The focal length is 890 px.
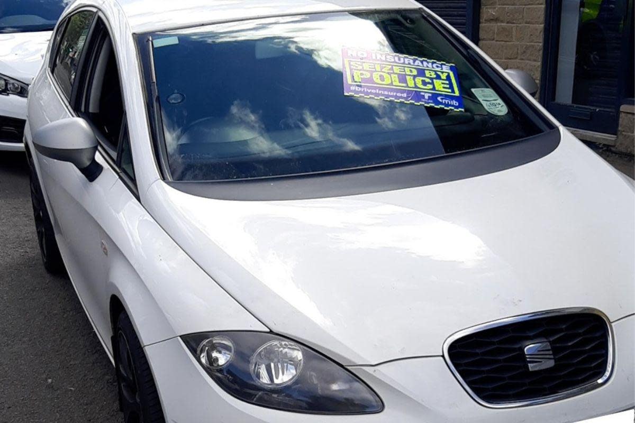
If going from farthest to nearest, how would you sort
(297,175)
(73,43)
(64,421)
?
(73,43) → (64,421) → (297,175)

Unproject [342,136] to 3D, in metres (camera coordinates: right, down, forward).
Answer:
(0.09, -0.28, 3.29)

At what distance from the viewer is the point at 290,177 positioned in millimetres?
3066

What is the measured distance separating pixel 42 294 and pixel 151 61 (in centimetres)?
201

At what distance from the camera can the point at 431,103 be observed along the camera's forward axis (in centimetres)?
349

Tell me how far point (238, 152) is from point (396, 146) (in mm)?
579

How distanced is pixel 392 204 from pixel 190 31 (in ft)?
4.28

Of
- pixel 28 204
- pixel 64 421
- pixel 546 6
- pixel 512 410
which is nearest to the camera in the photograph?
pixel 512 410

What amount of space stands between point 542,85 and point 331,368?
21.2 ft

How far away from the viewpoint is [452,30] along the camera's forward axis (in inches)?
158

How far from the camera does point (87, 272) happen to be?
3.63 m

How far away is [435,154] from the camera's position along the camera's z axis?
3.24 m

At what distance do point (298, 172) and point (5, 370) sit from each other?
6.16 ft

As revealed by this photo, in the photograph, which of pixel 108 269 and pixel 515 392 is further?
pixel 108 269

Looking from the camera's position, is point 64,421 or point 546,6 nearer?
point 64,421

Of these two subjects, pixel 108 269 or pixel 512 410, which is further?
pixel 108 269

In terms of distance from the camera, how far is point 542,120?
358 centimetres

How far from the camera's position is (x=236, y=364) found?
94.1 inches

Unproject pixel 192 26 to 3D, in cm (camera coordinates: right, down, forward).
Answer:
(-51, -76, 366)

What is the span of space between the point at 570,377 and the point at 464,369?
0.99 ft

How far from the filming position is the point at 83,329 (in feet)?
14.7

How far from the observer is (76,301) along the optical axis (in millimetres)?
4824

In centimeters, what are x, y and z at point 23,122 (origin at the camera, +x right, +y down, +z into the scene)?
(-241, -73, 729)
